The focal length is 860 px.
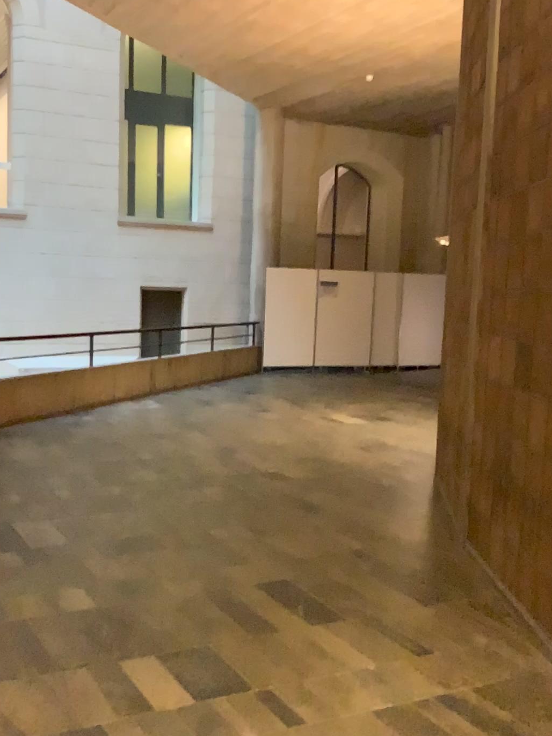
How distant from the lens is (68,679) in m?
3.30

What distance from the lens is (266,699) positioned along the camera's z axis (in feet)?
10.6

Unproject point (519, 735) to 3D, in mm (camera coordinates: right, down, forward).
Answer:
(863, 1302, 3040)

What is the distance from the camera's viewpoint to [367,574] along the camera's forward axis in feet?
15.2

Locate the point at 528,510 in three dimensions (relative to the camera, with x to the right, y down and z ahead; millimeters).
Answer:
(1169, 660, 4021)

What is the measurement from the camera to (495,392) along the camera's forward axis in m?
4.69

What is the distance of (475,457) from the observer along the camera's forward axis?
5.00m

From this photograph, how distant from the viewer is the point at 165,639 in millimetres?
3721

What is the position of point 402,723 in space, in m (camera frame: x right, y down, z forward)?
(0.46, 1.28, 3.08)

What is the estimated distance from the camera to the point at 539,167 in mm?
4087

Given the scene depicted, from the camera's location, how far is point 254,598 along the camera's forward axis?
13.9 feet

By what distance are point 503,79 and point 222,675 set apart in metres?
3.35

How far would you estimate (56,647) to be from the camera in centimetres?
358
